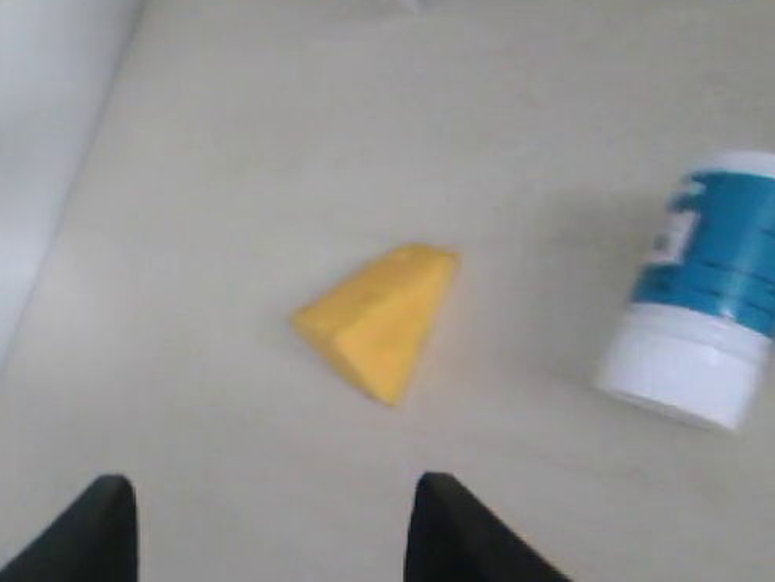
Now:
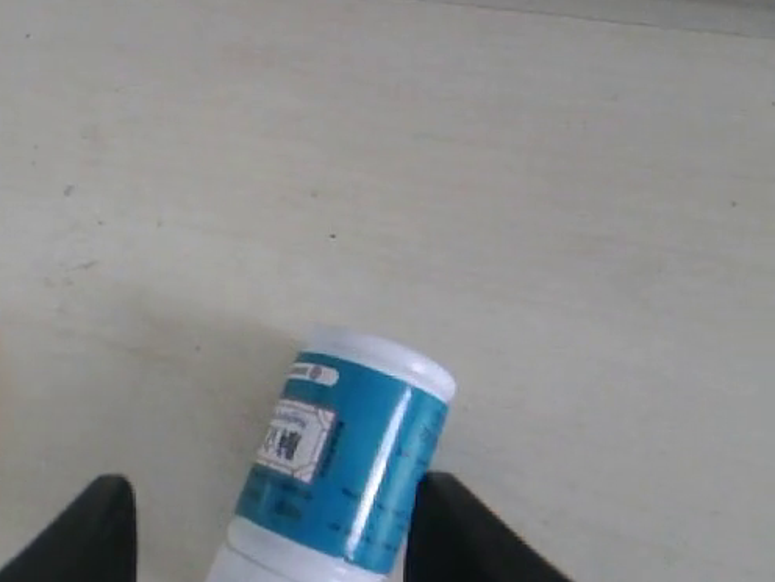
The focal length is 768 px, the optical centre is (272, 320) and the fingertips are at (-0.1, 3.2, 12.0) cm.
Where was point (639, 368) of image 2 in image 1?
out of view
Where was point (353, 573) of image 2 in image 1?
[731, 328]
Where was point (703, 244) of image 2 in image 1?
out of view
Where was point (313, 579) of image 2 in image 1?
[697, 334]
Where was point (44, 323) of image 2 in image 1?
[492, 238]
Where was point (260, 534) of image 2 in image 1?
[648, 310]
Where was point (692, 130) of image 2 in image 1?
out of view
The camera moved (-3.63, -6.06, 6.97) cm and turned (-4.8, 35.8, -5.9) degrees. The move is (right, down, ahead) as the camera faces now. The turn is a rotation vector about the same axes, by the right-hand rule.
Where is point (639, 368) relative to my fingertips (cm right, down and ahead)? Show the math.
Match in image 1: out of view, so can't triangulate
Depth: about 17.7 cm
Right of the camera = (x - centre x) * depth / focal length = (639 - 272) * 17.7 / 768 = 8.5 cm
Down from the camera = (y - centre y) * depth / focal length = (368 - 320) * 17.7 / 768 = 1.1 cm
Offset = (right, down, depth) - fingertips = (8.5, 1.1, 17.7) - (-0.1, 3.2, 12.0) = (8.6, -2.1, 5.7) cm
Between the fingers? no
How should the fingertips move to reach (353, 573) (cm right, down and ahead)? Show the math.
Match in image 1: (731, 328)
Lens distortion: small
With the camera's turn undone = (731, 328) rotated by (4.8, -35.8, 5.9) degrees = (207, 282)
Disparity in y = 282 - 573 = -291 px
Pixels from centre = 282 - 320 = -38 px
Depth = (focal length * move down - pixels from centre * move ahead) / disparity = (768 * (-6.06) - (-38) * 6.97) / (-291) = (-4654.08 - (-264.86)) / (-291) = -4389.22 / (-291) = 15.1 cm
Right of the camera = (x - centre x) * depth / focal length = (353 - 272) * 15.1 / 768 = 1.6 cm
Down from the camera = (y - centre y) * depth / focal length = (573 - 320) * 15.1 / 768 = 5.0 cm
Offset = (right, down, depth) - fingertips = (1.6, 5.0, 15.1) - (-0.1, 3.2, 12.0) = (1.7, 1.8, 3.1) cm
Between the fingers? no
